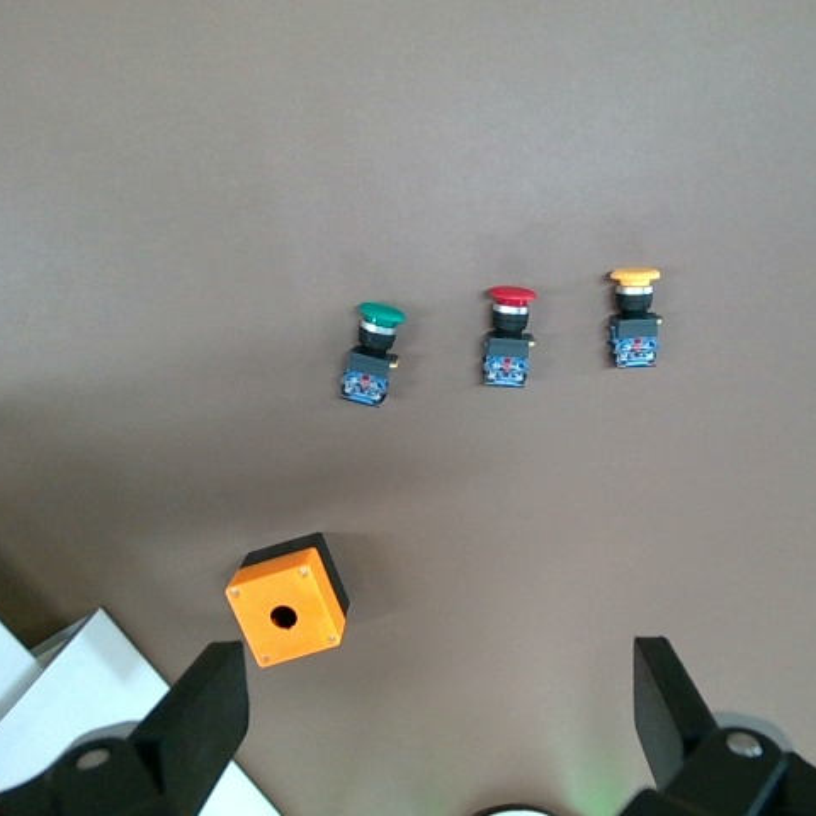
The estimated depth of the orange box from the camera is 52.9cm.
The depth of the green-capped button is 52.2cm.
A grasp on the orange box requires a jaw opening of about 8.7cm.
